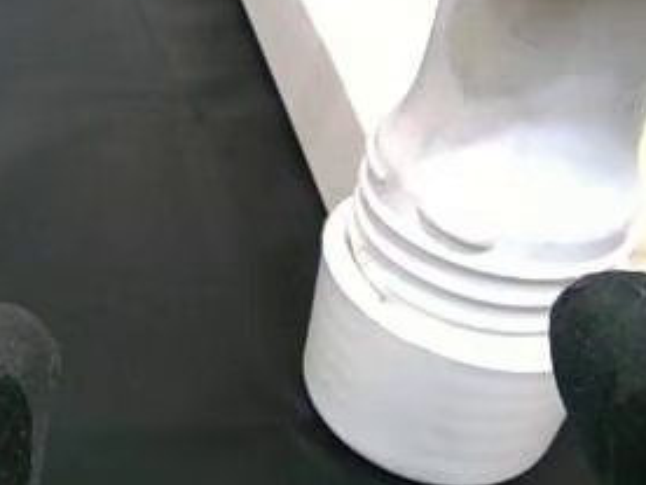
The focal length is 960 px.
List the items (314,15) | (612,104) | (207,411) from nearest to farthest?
(612,104) < (207,411) < (314,15)

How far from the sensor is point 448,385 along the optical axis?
17.6 centimetres

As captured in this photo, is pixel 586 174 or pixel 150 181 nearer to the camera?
pixel 586 174

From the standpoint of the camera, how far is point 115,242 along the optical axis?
0.803 feet

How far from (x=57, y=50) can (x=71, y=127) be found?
0.149 ft

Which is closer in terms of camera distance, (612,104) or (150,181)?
(612,104)

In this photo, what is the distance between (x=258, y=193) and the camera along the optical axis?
26.9 cm

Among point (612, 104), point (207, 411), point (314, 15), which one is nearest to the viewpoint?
point (612, 104)

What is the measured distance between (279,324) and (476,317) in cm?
7.0

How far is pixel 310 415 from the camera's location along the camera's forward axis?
8.29 inches

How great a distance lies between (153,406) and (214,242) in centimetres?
5.8

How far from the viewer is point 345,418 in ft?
0.636

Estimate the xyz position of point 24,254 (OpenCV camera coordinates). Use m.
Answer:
(-0.075, 0.003, 0.236)

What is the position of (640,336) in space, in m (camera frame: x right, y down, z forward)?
(0.027, 0.008, 0.086)

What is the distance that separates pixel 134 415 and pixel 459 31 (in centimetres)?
10.7

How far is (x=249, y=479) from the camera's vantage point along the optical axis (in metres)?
0.195

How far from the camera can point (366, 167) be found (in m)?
0.179

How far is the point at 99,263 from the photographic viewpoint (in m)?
0.238

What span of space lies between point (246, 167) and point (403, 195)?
113 mm

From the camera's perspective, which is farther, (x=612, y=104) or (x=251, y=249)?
(x=251, y=249)

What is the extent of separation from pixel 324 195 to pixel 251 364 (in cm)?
6.6

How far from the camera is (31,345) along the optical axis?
89 millimetres

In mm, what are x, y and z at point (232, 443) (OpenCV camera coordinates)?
(-19, 42, 201)
